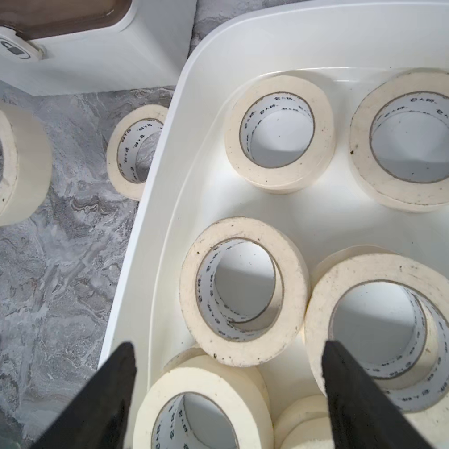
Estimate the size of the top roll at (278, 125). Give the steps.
Real size ≈ 12.4 cm
Opposite edges: (275, 76), (283, 193)
Size in pixels = √((283 - 275)² + (193 - 76)²) = 117 px
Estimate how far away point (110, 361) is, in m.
0.083
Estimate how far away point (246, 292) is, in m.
0.329
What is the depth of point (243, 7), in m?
0.420
